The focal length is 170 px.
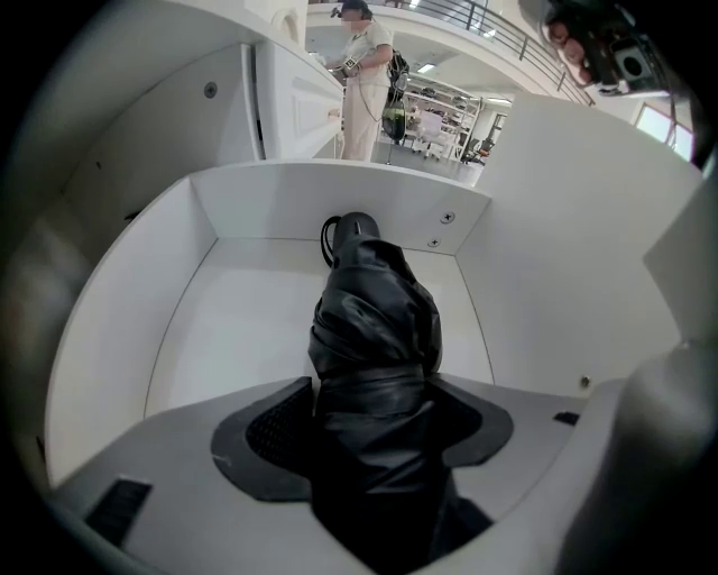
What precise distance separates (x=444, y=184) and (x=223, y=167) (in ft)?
0.626

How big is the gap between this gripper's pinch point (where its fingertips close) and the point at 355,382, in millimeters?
33

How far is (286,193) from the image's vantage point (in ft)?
0.416

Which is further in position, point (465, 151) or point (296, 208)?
point (465, 151)

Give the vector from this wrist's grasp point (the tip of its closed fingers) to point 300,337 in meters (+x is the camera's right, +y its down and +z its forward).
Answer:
(-0.055, -0.017, 0.012)

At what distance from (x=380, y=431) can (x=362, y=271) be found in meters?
0.080

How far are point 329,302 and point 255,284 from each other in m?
0.096

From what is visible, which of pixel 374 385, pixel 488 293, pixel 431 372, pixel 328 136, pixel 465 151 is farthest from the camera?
pixel 465 151

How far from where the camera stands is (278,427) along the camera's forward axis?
61 millimetres

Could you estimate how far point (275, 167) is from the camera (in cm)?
10.9

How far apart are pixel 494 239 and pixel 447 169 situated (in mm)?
3554

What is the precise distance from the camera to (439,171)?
2.381 m

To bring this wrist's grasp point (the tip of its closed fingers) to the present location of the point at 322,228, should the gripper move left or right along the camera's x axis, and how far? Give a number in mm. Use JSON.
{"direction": "left", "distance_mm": 46}

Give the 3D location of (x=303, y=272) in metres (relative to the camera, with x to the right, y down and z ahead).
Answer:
(-0.055, -0.016, 0.152)

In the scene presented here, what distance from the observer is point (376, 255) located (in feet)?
0.317

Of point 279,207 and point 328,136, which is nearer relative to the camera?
point 279,207

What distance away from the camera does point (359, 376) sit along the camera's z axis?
0.079 m

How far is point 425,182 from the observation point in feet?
0.394

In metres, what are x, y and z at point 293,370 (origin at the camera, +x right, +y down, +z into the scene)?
(-0.049, 0.057, 0.109)

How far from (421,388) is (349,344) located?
4.7 centimetres

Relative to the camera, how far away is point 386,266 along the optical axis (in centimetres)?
9.5

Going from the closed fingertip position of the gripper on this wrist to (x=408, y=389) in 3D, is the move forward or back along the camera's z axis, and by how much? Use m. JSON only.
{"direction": "back", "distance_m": 0.033}

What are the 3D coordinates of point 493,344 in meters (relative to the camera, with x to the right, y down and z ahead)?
(0.117, 0.049, 0.125)

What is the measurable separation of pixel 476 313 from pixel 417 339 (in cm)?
10.5

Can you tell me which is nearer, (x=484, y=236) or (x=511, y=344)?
(x=511, y=344)

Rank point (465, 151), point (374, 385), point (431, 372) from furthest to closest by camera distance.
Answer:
point (465, 151)
point (431, 372)
point (374, 385)

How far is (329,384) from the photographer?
0.085 metres
